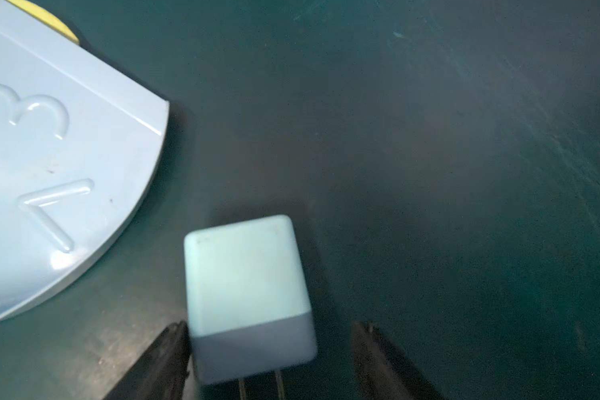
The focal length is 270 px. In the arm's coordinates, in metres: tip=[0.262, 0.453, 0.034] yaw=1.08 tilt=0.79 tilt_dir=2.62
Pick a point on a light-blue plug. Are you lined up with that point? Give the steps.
Light-blue plug: pixel (245, 291)
Spot straight below the gripper: (277, 350)
Error right in the picture ≈ -0.011 m
Error up in the picture ≈ 0.018 m
Picture right, in the arm's axes = (cos(yaw), sin(yaw)) = (cos(1.08), sin(1.08)) = (0.471, 0.882)
Picture up, in the arm's axes = (-sin(yaw), cos(yaw)) = (-0.882, 0.471)
Move = error right × picture right + error up × picture up = -0.011 × (0.471, 0.882) + 0.018 × (-0.882, 0.471) = (-0.021, -0.001) m
New position = tip + move = (0.262, 0.453) + (-0.021, -0.001) = (0.241, 0.452) m
Distance to move = √((-0.021)² + (-0.001)²) = 0.021 m
Lined up (within 0.02 m)? 0.021 ≥ 0.02, so no
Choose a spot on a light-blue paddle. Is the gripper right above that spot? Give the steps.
Light-blue paddle: pixel (5, 169)
Spot straight below the gripper: (277, 350)
Error right in the picture ≈ -0.122 m
Error up in the picture ≈ 0.065 m
Picture right, in the arm's axes = (cos(yaw), sin(yaw)) = (cos(1.08), sin(1.08)) = (0.471, 0.882)
Picture up, in the arm's axes = (-sin(yaw), cos(yaw)) = (-0.882, 0.471)
Move = error right × picture right + error up × picture up = -0.122 × (0.471, 0.882) + 0.065 × (-0.882, 0.471) = (-0.115, -0.077) m
New position = tip + move = (0.262, 0.453) + (-0.115, -0.077) = (0.147, 0.376) m
Distance to move = √((-0.115)² + (-0.077)²) = 0.138 m
Lined up (within 0.02 m)? 0.138 ≥ 0.02, so no
